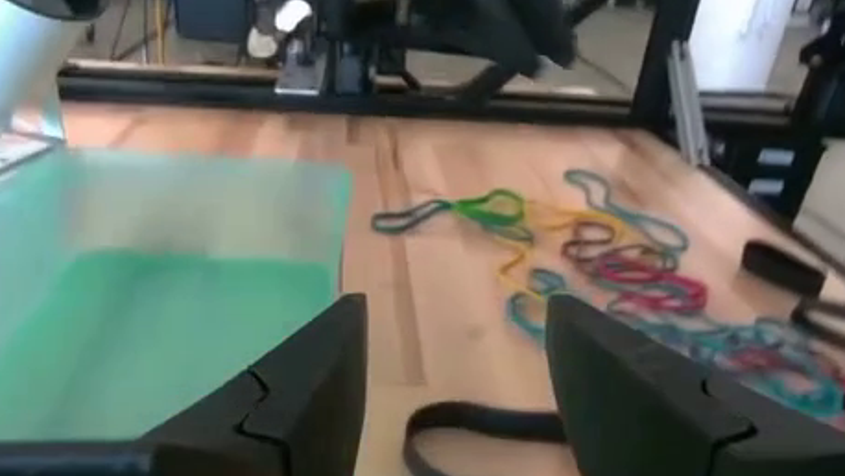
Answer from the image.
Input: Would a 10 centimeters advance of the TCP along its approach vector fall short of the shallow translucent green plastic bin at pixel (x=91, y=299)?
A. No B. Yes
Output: B
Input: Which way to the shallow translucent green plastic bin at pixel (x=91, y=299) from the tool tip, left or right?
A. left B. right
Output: A
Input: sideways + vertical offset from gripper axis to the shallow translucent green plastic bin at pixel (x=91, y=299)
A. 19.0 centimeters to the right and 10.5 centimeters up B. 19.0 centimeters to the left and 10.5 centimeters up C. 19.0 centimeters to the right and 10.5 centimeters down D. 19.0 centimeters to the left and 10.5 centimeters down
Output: D
